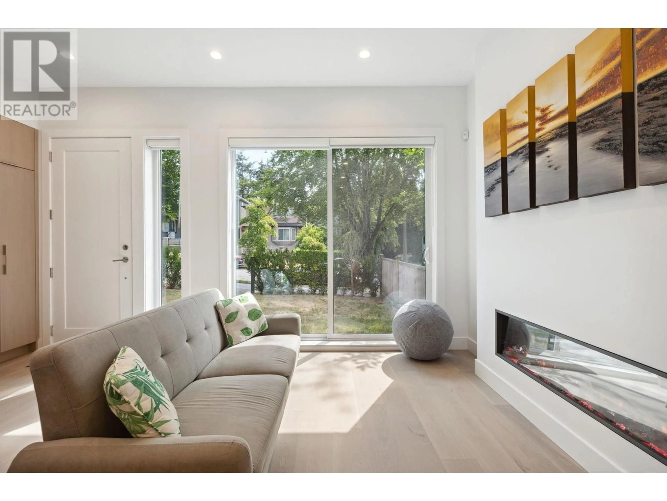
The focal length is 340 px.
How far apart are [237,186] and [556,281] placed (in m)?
3.18

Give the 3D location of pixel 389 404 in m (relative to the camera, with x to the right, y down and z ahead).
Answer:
(0.40, 1.08, 2.39)

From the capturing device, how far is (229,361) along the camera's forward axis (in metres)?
2.06

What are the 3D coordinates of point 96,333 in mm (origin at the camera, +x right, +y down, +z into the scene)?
(-885, 310, 1265)

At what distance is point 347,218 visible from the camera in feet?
12.4

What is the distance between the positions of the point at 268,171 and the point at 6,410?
9.57 feet

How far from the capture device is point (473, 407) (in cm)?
234

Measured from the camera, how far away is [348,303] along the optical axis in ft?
12.5

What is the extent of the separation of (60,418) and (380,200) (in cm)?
324

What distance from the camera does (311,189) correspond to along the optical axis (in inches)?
150

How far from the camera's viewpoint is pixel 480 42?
288cm

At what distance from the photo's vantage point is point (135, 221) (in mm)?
3641

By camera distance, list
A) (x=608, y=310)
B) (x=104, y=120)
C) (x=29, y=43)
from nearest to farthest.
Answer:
(x=608, y=310)
(x=29, y=43)
(x=104, y=120)

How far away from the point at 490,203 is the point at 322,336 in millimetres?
2254

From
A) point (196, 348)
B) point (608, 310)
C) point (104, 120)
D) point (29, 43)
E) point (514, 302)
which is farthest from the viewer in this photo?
point (104, 120)

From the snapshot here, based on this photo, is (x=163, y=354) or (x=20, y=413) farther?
(x=20, y=413)

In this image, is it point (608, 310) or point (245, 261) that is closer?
point (608, 310)

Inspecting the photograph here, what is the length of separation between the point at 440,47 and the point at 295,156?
175cm

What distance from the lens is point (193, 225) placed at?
12.0ft

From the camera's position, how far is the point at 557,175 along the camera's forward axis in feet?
5.87

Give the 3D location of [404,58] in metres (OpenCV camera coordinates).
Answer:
(0.66, -1.76, 3.12)

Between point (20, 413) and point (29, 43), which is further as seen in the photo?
point (29, 43)

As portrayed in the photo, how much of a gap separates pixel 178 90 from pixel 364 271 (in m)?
2.82
